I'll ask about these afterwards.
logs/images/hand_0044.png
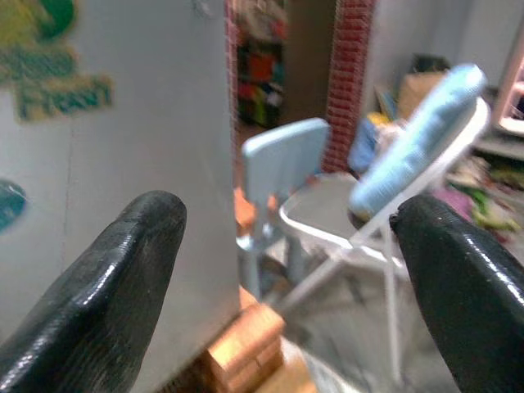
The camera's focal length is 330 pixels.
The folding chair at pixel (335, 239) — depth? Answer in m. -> 0.859 m
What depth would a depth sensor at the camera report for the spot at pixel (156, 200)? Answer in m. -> 0.091 m
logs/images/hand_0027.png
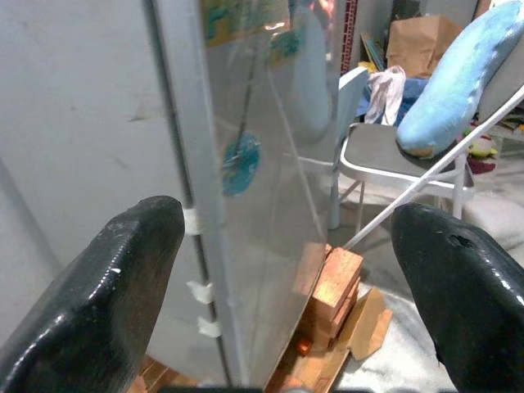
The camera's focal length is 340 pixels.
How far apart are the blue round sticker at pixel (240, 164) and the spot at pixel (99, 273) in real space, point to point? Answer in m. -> 0.318 m
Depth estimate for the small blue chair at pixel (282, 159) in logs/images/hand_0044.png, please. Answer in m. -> 0.926 m
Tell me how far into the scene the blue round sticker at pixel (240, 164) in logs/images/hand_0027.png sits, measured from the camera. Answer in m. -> 0.375 m
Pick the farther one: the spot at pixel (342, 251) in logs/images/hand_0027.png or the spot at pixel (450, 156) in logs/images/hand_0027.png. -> the spot at pixel (342, 251) in logs/images/hand_0027.png
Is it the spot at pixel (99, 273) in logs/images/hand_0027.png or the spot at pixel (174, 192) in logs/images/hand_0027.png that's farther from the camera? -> the spot at pixel (174, 192) in logs/images/hand_0027.png
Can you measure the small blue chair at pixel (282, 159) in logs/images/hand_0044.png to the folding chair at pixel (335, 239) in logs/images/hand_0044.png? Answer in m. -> 0.258 m
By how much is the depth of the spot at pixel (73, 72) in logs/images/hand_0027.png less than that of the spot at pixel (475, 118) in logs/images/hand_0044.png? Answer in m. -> 0.337 m
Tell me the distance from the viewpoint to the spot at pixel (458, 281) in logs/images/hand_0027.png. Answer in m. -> 0.070 m
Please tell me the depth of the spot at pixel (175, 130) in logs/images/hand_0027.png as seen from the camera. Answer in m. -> 0.310 m
